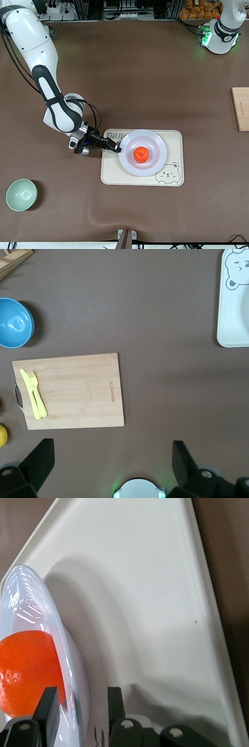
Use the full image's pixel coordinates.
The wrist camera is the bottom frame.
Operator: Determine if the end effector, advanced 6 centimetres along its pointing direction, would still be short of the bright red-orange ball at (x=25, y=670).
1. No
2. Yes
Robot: 1
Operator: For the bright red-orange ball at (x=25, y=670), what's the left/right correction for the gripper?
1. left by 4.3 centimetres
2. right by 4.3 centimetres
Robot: 1
